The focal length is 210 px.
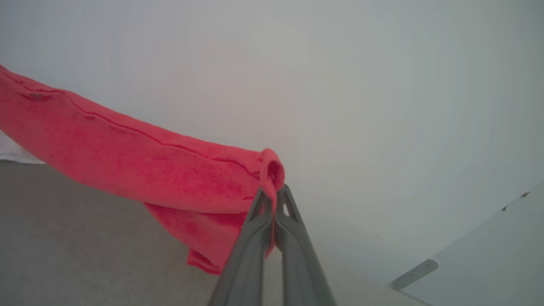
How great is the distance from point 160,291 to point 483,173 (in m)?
0.422

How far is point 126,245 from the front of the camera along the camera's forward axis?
21.4 centimetres

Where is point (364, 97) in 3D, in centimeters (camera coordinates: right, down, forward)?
(12.3, -7.3, 27.8)

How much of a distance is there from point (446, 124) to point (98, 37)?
54.5cm

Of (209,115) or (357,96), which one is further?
(209,115)

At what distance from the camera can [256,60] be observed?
292 mm

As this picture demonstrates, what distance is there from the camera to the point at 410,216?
354 mm

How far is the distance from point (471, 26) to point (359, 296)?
0.330 m

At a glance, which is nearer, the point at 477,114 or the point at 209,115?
the point at 477,114

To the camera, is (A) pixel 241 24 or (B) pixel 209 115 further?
(B) pixel 209 115

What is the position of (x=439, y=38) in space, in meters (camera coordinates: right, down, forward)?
(0.182, -0.124, 0.222)

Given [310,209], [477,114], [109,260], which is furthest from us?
[310,209]

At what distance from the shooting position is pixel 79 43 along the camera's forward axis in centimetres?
36.0

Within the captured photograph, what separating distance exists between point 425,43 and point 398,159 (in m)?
0.156

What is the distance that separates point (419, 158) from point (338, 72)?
16.9cm

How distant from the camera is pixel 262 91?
0.313 metres

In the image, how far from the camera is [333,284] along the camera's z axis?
0.259 meters

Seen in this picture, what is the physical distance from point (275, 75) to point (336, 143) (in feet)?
0.447

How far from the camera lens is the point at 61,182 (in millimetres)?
249

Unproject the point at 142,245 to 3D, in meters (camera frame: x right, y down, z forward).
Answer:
(-0.135, 0.098, 0.219)

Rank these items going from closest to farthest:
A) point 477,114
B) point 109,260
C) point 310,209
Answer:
point 109,260, point 477,114, point 310,209

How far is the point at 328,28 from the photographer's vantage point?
0.246 meters

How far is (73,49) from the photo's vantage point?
37.1cm
